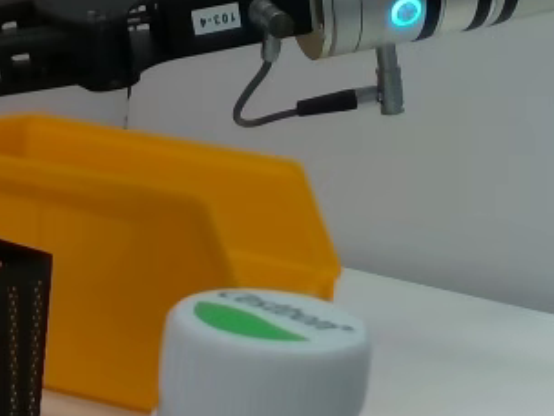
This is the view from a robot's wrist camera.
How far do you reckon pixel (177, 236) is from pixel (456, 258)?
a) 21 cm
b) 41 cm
b
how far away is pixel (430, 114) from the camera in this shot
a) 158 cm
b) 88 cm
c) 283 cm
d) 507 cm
b
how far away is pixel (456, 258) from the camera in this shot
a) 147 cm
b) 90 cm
b
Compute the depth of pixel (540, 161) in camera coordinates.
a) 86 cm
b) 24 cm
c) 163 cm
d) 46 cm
a
